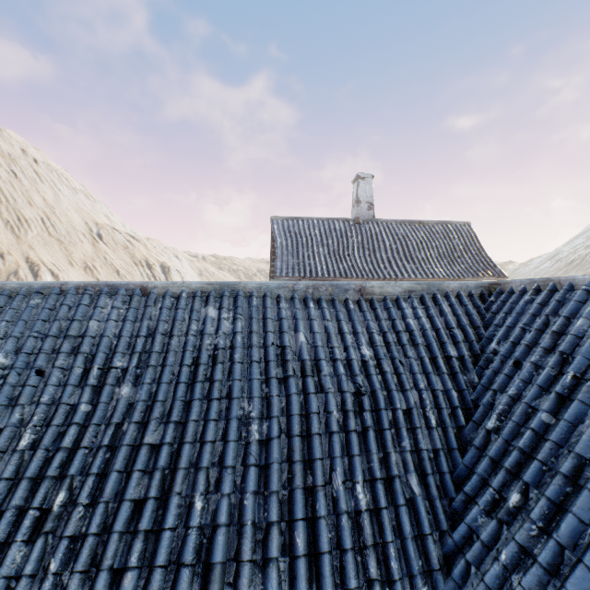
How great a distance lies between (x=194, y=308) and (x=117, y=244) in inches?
2923

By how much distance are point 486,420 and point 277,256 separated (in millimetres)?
10060

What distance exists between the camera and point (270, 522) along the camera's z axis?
249 centimetres

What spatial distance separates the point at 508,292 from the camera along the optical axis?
158 inches

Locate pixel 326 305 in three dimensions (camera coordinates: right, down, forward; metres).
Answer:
(0.43, 0.14, 4.00)

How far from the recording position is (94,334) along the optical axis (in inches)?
134

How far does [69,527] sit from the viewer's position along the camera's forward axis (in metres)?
2.34

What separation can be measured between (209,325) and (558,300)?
395cm

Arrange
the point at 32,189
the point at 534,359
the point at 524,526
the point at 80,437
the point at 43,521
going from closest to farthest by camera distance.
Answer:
the point at 524,526
the point at 43,521
the point at 80,437
the point at 534,359
the point at 32,189

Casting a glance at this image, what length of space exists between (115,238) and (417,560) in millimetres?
79090

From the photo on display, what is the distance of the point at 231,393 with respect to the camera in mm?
3131

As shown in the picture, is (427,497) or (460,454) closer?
(427,497)

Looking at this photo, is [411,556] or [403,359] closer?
[411,556]

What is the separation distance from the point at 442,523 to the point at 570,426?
4.43 feet

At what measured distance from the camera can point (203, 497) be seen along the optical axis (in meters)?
2.58

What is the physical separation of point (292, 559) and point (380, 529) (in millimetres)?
782

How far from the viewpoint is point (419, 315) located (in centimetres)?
397

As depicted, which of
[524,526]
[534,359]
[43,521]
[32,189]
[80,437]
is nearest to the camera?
[524,526]

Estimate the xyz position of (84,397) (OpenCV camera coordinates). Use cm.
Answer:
(-212, 103, 296)

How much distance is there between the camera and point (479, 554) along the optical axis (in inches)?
90.7

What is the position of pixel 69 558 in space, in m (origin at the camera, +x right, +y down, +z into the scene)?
(-1.72, 2.01, 2.26)

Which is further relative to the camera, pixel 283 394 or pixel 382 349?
pixel 382 349

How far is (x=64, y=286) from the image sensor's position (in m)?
3.70
